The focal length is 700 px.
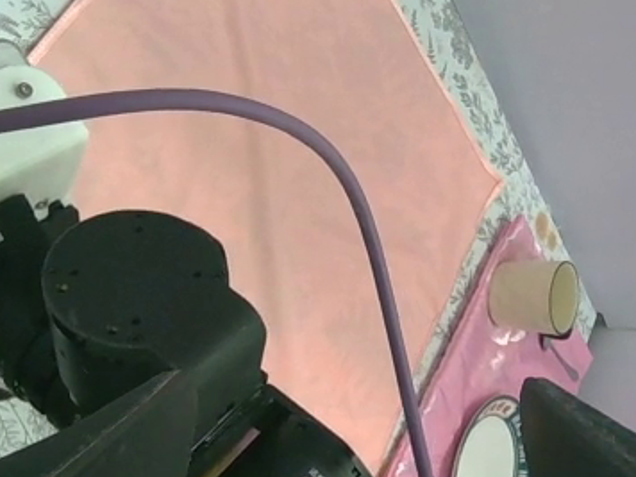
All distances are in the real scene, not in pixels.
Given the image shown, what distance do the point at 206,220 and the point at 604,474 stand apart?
474mm

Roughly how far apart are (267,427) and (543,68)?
68.7cm

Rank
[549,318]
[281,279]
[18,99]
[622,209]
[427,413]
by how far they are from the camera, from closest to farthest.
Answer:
[18,99] < [281,279] < [427,413] < [549,318] < [622,209]

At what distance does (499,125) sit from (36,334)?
71.2cm

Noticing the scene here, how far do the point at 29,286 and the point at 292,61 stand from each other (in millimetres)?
388

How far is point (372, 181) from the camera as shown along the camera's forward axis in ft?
2.280

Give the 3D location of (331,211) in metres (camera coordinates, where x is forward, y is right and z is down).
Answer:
(0.650, 0.013, -0.024)

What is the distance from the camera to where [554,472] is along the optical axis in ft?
0.389

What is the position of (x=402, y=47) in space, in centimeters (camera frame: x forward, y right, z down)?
(73.0, 8.8, -19.3)

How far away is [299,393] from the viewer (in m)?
0.618

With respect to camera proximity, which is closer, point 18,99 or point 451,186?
point 18,99

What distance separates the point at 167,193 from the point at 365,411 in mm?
303

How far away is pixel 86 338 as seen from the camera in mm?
209

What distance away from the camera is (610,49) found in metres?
0.770

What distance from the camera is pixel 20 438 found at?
17.35 inches

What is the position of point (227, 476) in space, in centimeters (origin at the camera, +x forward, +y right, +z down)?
(25.6, -3.4, 8.9)

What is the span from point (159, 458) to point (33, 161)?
16.8cm

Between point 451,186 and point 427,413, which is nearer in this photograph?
point 427,413

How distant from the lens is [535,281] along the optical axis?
80.7 centimetres

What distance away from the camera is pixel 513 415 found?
2.869 feet

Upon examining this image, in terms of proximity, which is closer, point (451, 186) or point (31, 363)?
point (31, 363)

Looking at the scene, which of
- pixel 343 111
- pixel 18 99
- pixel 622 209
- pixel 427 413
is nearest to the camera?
pixel 18 99

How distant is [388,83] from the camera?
71.2 centimetres
